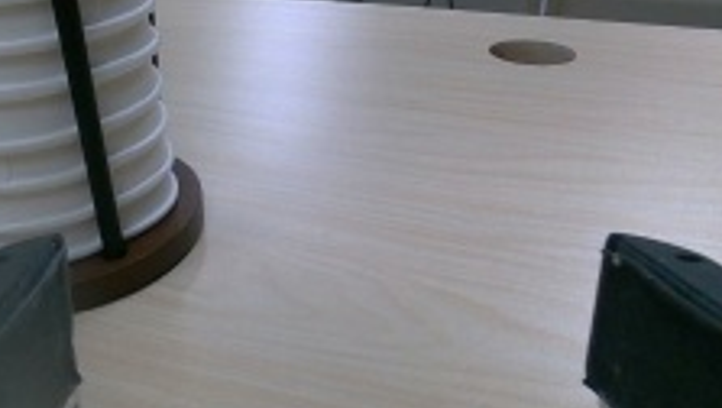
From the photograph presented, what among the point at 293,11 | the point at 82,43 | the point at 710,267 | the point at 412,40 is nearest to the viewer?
the point at 710,267

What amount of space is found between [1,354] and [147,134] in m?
0.152

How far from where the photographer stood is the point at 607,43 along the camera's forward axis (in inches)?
17.80

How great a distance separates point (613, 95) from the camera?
375mm

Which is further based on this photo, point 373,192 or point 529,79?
point 529,79

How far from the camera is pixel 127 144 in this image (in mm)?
209

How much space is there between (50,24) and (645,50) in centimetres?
36.4

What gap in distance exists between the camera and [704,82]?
393mm

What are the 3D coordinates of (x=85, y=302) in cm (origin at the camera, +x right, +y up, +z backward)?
(-8.4, -3.0, -20.5)

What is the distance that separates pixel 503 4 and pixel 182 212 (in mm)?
1471

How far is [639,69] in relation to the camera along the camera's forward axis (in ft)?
1.342

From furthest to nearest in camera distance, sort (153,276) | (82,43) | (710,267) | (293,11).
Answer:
(293,11), (153,276), (82,43), (710,267)

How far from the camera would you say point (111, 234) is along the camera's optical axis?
0.679ft

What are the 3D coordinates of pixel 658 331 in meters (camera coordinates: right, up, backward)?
(0.036, -0.016, -0.090)

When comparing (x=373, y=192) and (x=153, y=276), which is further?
(x=373, y=192)

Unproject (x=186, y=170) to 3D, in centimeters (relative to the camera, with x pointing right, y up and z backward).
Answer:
(-6.7, 1.3, -26.1)

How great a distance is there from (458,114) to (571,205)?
0.304 feet

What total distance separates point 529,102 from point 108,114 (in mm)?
229

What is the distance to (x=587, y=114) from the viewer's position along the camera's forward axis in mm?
352

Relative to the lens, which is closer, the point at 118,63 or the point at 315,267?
the point at 118,63

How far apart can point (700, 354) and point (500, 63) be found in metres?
0.351

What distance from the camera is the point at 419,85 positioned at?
38.4 cm

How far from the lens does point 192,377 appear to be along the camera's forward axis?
0.603 feet
